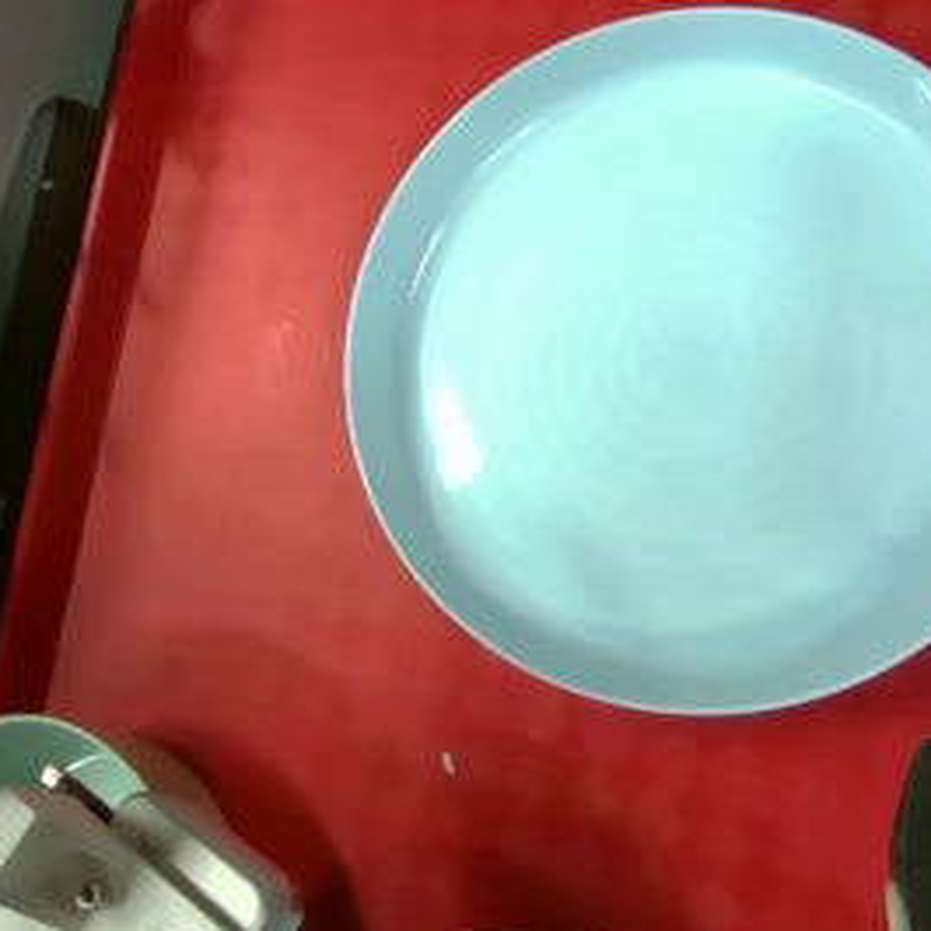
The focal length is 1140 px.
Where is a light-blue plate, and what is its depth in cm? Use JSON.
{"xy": [715, 341], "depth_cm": 30.7}
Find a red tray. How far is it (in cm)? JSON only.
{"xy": [481, 810], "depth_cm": 31.8}
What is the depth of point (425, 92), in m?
0.36
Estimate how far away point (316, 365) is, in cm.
36.0
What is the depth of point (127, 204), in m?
0.40
